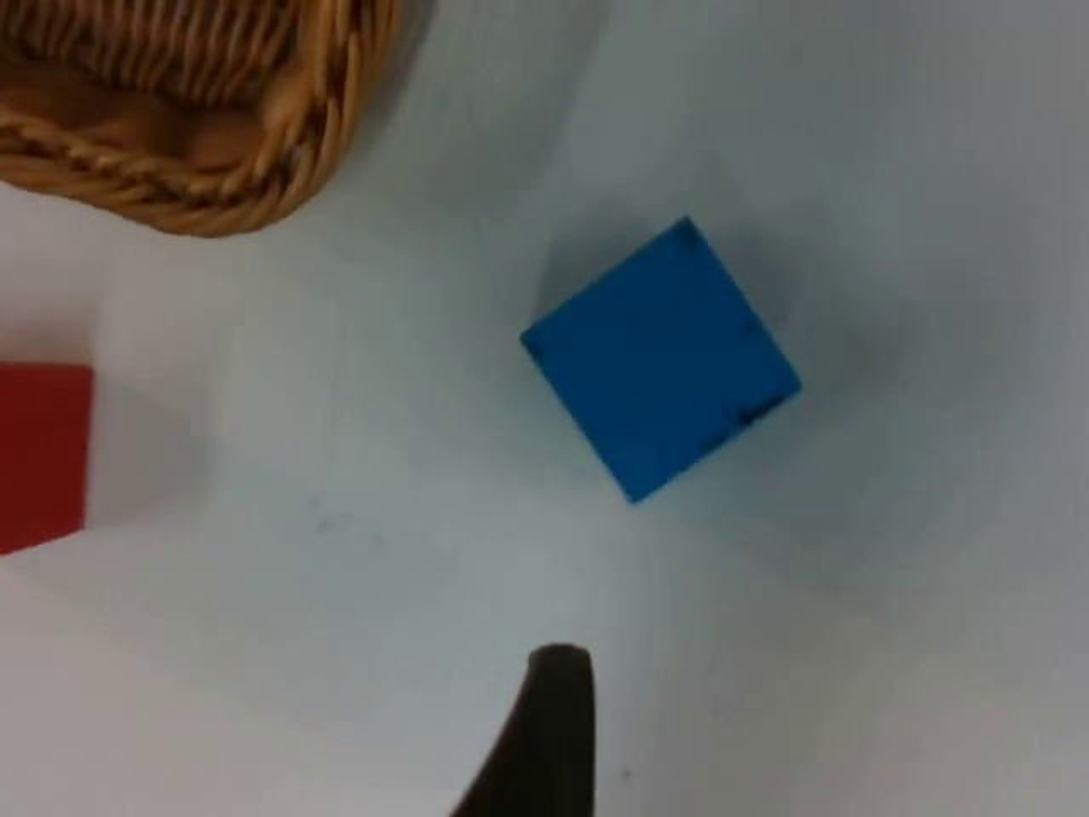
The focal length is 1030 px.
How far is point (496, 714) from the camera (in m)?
0.305
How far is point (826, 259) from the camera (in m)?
0.299
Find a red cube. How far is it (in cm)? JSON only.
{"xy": [38, 450], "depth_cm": 27.6}
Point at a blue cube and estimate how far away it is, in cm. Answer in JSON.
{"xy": [662, 358], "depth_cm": 25.3}
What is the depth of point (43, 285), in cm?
30.4
